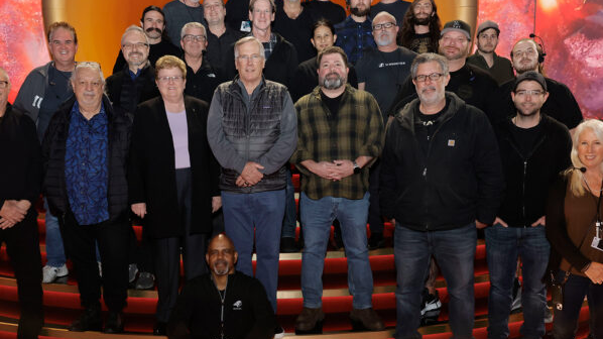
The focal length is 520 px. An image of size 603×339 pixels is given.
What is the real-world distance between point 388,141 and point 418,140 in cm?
18

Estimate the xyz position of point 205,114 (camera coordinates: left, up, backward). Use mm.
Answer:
(565, 323, -3024)

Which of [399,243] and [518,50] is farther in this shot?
[518,50]

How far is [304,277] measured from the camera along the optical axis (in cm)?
310

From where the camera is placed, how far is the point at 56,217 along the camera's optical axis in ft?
10.6

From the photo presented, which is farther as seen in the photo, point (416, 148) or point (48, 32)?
point (48, 32)

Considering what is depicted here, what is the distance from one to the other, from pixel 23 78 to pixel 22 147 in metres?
3.98

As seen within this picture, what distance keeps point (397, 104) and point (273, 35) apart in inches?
44.1

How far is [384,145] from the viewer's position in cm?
292

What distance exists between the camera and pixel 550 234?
2666mm

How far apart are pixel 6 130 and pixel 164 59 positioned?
37.4 inches

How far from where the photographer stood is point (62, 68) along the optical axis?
11.2 ft

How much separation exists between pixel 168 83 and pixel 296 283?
1599mm

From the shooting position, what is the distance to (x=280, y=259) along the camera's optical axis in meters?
3.62

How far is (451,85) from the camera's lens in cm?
324

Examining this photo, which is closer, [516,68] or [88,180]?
[88,180]

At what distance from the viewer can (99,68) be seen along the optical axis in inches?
118

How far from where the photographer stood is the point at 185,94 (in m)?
3.28

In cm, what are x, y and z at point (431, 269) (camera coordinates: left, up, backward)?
(-85, -65, -340)

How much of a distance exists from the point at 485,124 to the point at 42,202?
3.63 metres

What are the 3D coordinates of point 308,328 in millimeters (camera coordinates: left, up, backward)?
(-39, -941, -3085)
